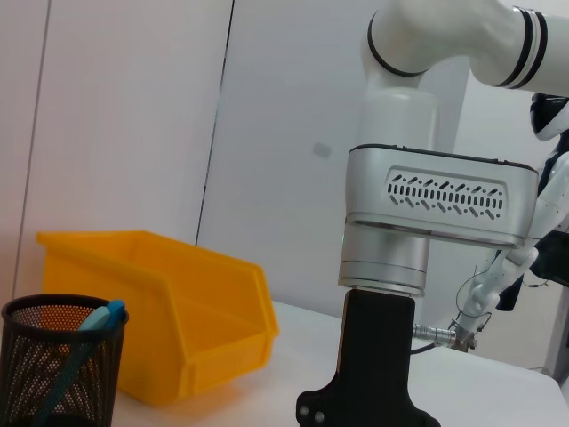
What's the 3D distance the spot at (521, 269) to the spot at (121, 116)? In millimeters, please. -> 1573 mm.
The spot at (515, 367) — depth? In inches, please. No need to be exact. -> 30 in.
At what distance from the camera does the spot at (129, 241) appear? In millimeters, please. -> 628 mm.
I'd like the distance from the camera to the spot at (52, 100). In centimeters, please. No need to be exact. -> 58 cm.
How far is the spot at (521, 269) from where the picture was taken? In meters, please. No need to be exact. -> 1.85 m.
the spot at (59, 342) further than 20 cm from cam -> Yes.
